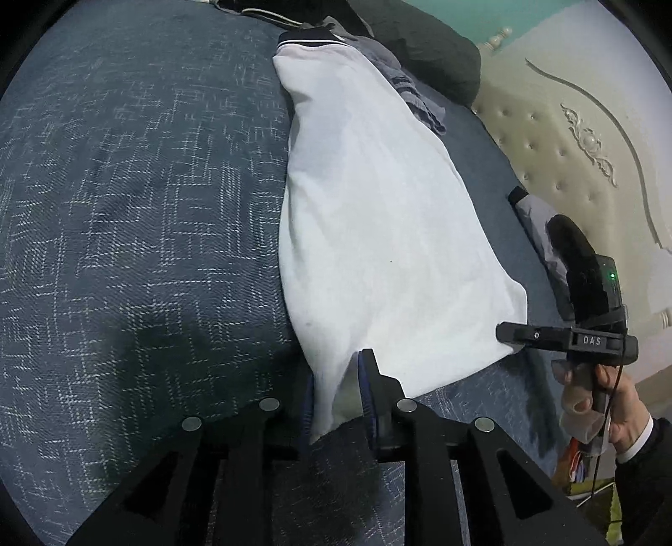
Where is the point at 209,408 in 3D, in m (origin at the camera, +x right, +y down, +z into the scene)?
(-0.054, 0.051, 0.093)

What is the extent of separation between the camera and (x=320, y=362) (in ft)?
0.385

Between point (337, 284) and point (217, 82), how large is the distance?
19.2 centimetres

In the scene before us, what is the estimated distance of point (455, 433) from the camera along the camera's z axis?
0.222 feet

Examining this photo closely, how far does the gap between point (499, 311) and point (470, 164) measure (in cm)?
41.4

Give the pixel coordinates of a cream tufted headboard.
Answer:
[588,139]

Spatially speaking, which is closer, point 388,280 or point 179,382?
point 179,382

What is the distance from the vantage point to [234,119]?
142 millimetres

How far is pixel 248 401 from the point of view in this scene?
4.06 inches

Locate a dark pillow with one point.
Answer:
(432,50)

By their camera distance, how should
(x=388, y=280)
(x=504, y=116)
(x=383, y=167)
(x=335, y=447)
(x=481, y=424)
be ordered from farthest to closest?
(x=504, y=116)
(x=383, y=167)
(x=388, y=280)
(x=335, y=447)
(x=481, y=424)

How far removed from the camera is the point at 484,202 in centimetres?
41.0

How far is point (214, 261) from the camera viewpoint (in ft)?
0.370

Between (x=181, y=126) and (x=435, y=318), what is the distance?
0.210 m

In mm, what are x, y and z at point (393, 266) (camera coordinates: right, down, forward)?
(35, -14, 158)

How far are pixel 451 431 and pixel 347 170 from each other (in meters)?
0.161

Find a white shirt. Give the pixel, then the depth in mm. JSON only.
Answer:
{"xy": [378, 234], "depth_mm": 159}

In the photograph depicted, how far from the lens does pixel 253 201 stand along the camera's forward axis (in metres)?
0.134

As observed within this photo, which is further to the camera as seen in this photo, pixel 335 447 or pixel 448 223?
pixel 448 223

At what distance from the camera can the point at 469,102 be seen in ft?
2.529
